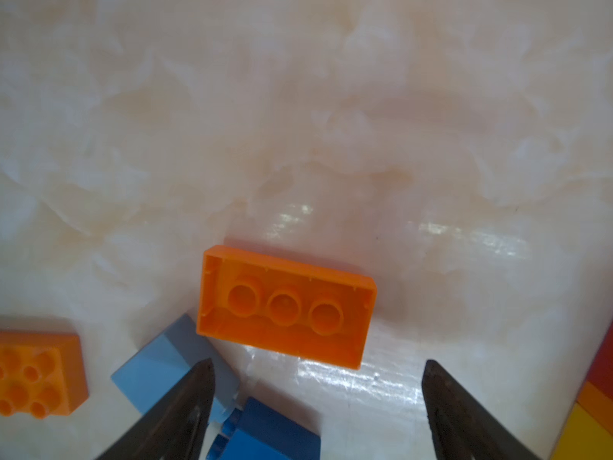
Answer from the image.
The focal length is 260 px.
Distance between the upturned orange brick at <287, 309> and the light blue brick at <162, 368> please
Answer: About 2.2 inches
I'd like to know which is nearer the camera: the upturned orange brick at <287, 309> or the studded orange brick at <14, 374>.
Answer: The upturned orange brick
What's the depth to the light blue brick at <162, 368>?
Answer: About 4.2 inches
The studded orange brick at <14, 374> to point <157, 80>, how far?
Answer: About 5.4 inches
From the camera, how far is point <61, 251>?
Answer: About 4.7 inches
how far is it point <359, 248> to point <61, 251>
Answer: About 5.2 inches
